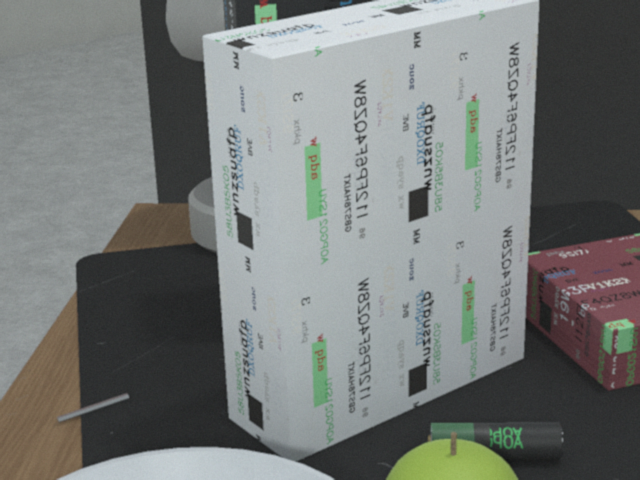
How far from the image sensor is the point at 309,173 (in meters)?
0.550

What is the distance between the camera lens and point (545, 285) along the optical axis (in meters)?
0.708

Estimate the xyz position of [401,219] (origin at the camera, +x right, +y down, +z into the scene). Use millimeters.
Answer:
(41, -10, 596)

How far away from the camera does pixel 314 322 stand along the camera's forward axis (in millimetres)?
581

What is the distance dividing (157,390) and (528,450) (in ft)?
0.701

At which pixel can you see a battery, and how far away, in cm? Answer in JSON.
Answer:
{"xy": [507, 438], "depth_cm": 59.0}

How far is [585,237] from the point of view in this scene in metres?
0.853

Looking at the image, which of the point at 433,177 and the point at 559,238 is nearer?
the point at 433,177

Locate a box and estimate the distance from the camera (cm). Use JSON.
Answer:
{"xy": [369, 209], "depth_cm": 58.0}

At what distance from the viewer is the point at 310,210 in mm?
557

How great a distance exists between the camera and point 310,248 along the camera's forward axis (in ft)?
1.852

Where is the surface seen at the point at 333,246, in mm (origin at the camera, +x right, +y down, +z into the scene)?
(7, 3, 573)

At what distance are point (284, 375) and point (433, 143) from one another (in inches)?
5.40

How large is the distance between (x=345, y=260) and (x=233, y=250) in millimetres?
56

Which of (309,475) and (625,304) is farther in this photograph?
(625,304)

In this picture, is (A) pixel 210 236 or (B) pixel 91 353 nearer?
(B) pixel 91 353

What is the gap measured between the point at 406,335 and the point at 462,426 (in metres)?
0.058

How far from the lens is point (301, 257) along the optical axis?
1.846 feet

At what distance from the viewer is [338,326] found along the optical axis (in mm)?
592
